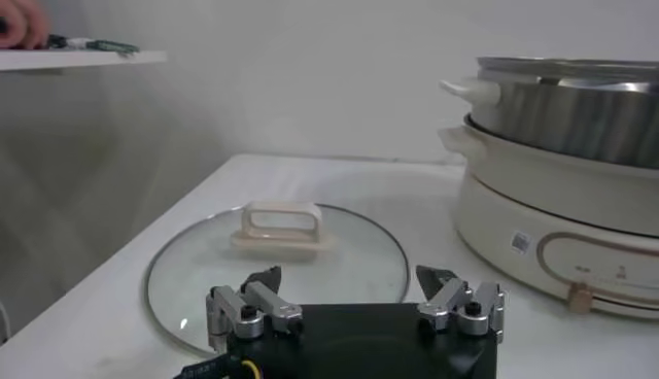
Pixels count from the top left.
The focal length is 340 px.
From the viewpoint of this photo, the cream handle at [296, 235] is 0.383 m away.
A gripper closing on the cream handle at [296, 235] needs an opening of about 0.044 m.
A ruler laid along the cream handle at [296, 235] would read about 0.090 m.
